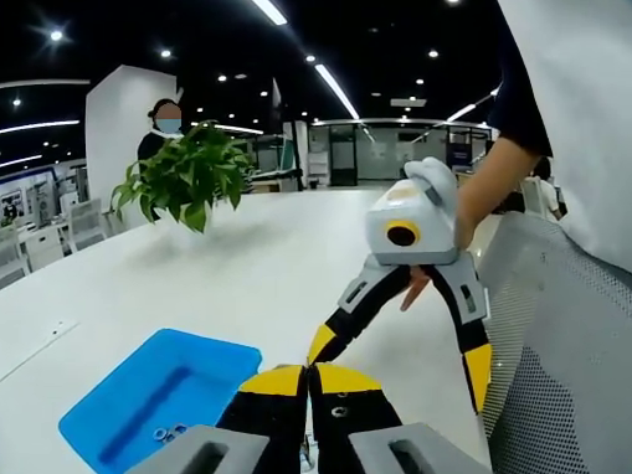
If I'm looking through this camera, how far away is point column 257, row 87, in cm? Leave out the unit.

421.1

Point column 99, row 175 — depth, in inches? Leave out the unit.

97.1

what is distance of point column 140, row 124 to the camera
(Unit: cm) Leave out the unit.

255.1

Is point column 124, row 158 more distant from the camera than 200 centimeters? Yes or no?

Yes.

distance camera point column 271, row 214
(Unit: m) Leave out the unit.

1.117

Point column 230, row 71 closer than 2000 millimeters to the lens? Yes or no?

No.

